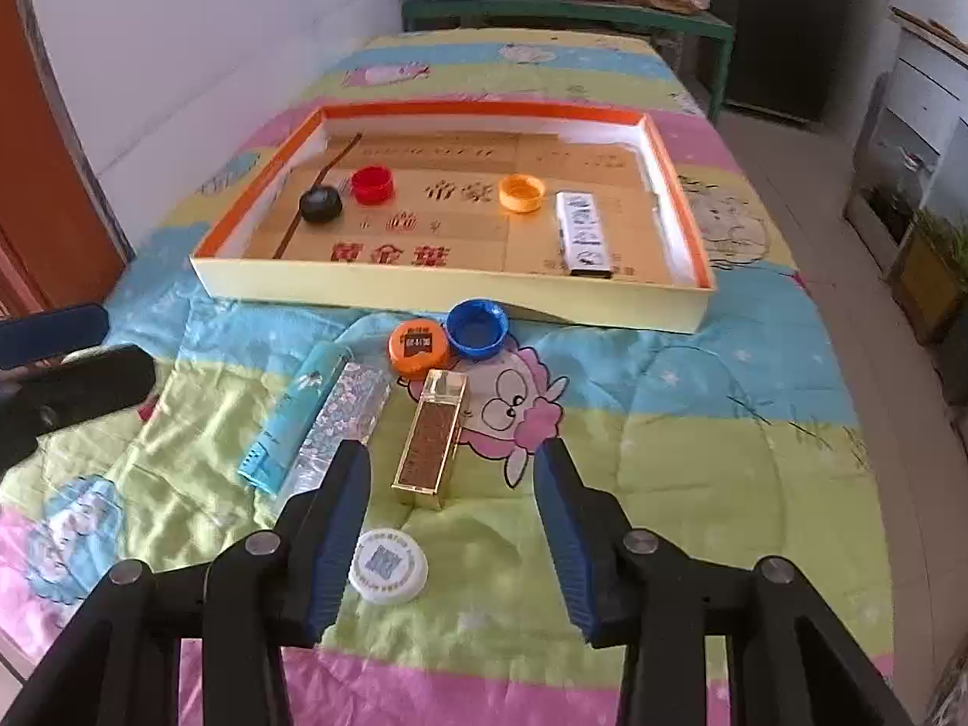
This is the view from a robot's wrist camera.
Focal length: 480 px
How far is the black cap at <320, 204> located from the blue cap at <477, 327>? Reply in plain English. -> It's about 151 mm.
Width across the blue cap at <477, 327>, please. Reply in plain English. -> About 32 mm, judging by the image.
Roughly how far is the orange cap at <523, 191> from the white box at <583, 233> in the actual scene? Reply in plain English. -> Close to 63 mm.
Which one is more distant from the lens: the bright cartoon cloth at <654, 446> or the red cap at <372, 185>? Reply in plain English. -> The red cap sits farther back.
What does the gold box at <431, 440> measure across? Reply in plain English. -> I'd put it at 20 mm.
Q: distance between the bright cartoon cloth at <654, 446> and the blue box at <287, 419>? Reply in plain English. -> My estimate is 169 mm.
